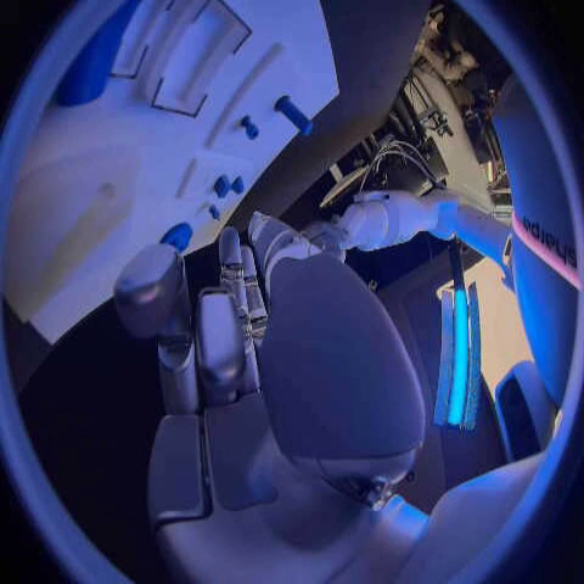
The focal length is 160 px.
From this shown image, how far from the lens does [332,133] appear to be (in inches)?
12.66

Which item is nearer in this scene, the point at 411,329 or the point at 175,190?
the point at 175,190

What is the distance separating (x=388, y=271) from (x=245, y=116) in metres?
3.170

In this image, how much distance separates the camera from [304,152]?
1.092 ft

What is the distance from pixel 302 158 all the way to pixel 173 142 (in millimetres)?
330

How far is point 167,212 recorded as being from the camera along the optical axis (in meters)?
0.172

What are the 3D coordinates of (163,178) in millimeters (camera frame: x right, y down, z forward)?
(-131, -94, 126)

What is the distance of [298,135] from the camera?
0.250 meters

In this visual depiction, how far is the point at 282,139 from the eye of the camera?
227mm

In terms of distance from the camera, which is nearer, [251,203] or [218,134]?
[218,134]

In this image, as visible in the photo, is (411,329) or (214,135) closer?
(214,135)

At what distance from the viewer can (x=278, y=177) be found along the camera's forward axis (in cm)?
36.3

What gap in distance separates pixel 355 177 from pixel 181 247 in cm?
161.6

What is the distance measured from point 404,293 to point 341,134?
2755 millimetres

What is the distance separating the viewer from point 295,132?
0.229 m

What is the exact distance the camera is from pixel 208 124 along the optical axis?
4.56 inches

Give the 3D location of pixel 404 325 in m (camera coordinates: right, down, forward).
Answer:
(1.734, 0.416, 2.071)
